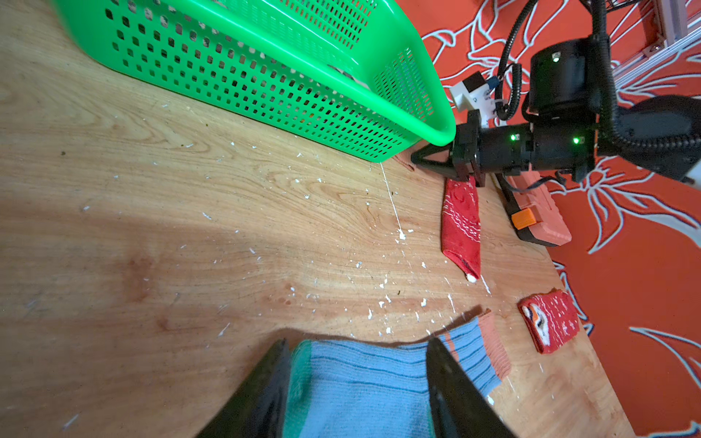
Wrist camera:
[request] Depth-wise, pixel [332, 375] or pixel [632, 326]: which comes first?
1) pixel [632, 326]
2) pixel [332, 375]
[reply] 2) pixel [332, 375]
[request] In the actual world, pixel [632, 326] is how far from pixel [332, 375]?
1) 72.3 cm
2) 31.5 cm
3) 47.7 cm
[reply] 1) 72.3 cm
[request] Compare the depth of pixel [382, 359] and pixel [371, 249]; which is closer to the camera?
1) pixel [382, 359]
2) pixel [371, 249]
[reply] 1) pixel [382, 359]
